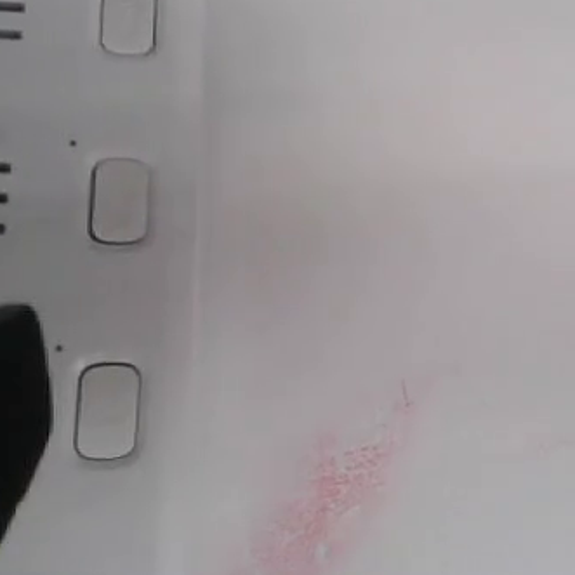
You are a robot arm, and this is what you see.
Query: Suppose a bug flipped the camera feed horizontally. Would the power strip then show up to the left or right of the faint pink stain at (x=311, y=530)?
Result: Right.
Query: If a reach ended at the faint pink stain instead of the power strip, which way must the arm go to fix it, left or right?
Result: Left.
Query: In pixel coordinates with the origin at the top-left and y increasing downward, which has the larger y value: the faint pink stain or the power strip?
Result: The faint pink stain.
